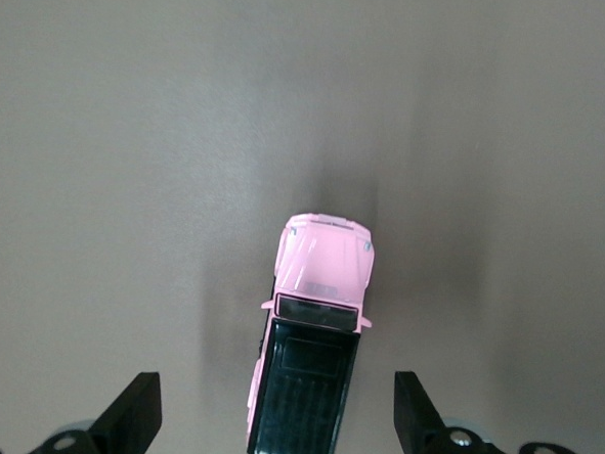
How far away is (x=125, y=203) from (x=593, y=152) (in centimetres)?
27.3

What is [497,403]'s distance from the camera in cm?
23.9

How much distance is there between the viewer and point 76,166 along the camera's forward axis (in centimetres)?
23.0

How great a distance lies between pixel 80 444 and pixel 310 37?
0.702 ft

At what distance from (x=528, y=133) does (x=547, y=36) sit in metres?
0.055

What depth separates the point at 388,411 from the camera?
24.1 centimetres

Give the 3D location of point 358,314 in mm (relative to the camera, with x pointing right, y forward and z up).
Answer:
(28, 195, -43)

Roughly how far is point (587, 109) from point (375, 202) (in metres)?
0.133

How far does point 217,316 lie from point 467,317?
0.149 m

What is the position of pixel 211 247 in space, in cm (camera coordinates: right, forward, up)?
(-5.3, 23.3, -1.2)

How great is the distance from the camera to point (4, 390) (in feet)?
0.783

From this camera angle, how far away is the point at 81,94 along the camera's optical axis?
22.7 cm

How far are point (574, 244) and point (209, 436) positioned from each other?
0.815 ft

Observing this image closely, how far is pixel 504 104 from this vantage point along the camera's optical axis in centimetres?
22.6

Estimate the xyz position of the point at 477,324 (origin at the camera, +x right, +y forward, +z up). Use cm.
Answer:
(10.5, 23.5, -5.8)

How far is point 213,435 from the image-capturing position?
24.2 centimetres

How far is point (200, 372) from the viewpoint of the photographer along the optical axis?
9.39 inches

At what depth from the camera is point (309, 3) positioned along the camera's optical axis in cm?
22.3
